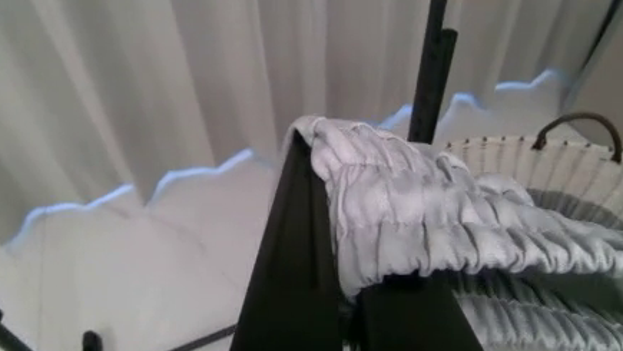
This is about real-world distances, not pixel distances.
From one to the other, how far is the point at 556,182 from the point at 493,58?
0.712 meters

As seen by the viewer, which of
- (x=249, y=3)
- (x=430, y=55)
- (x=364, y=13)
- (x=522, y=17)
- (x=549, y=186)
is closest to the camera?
(x=430, y=55)

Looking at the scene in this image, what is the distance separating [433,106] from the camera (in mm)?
724

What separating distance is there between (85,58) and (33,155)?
364 mm

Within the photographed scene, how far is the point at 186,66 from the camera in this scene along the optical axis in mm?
1190

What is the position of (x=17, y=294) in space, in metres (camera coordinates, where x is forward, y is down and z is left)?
(1.200, 0.318, 0.783)

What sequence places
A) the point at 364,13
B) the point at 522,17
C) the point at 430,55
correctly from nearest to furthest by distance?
the point at 430,55, the point at 364,13, the point at 522,17

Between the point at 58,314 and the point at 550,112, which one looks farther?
the point at 550,112

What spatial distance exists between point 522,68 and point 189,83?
1180 millimetres

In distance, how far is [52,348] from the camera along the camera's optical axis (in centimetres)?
110.4

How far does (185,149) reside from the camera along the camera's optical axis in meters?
1.408

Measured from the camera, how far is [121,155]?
4.091ft

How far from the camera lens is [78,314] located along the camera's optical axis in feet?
3.816

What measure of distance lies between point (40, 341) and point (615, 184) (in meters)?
1.321

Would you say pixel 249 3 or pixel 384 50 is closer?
pixel 249 3

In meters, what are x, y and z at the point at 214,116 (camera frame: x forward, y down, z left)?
(1.348, -0.174, 0.286)

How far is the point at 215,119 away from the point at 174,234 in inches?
14.03

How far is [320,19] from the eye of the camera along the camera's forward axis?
1.203 m

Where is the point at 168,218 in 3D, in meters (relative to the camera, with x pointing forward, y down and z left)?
(1.367, 0.128, 0.427)

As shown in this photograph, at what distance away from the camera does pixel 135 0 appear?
1.042 m

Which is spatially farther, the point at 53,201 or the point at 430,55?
the point at 53,201

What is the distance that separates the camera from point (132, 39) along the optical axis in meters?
1.106

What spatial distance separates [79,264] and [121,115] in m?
0.437
